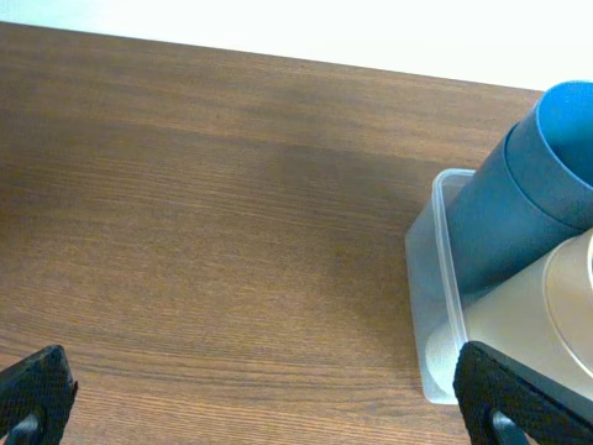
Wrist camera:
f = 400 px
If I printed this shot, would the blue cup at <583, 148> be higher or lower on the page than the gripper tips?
Higher
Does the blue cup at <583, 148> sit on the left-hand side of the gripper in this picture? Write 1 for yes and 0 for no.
0
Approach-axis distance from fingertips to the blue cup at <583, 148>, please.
Around 19 centimetres
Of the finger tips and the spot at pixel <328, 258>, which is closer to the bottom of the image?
The finger tips
